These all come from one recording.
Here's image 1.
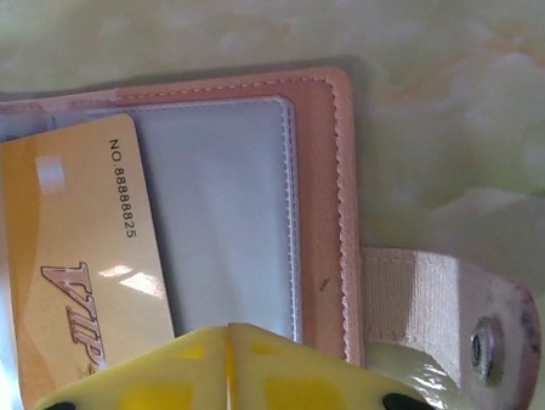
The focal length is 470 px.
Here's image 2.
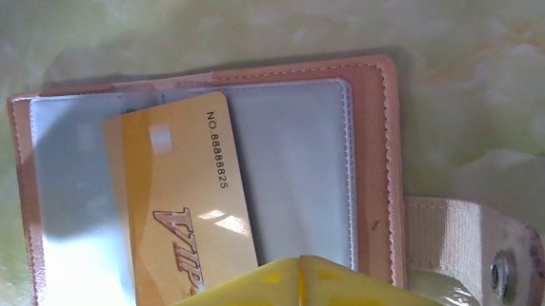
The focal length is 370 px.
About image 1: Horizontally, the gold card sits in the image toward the left.
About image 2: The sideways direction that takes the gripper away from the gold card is right.
